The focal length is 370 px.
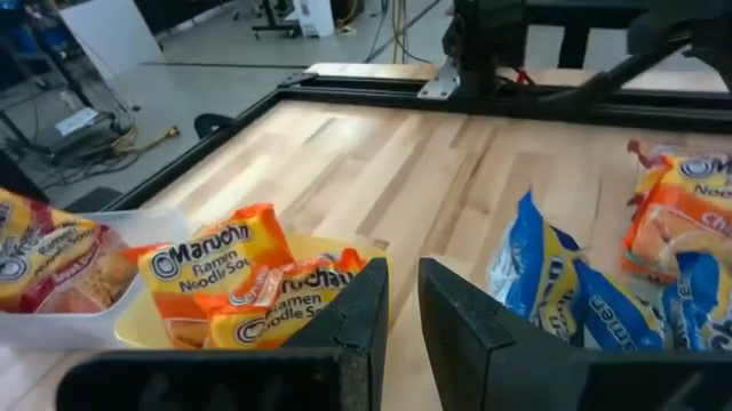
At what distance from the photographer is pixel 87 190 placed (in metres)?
2.266

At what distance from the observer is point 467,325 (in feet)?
0.218

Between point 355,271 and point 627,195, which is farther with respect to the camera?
point 627,195

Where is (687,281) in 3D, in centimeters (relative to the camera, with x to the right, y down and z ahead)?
(17.2, 3.9, 19.8)

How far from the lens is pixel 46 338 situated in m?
0.321

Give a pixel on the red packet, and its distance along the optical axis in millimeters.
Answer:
(52, 265), 321 millimeters

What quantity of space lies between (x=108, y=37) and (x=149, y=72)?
50.0cm

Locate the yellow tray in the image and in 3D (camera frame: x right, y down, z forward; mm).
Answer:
[136,323], at (-176, 87, 278)

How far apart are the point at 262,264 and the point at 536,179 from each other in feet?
1.018

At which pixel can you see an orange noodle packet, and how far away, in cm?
(217, 268), 28.0 cm

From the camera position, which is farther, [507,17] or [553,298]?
[507,17]

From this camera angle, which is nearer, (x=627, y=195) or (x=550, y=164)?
(x=627, y=195)

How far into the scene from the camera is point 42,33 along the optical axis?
260.9 cm

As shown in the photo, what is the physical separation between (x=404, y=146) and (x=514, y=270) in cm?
36.0

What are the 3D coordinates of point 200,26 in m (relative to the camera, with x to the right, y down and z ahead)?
(-2.376, -2.579, 5.181)

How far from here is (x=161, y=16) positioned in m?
4.661

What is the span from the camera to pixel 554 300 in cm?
18.0

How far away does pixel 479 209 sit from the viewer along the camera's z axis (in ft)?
1.299

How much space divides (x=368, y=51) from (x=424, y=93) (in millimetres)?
3023

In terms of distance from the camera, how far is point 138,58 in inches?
164.83
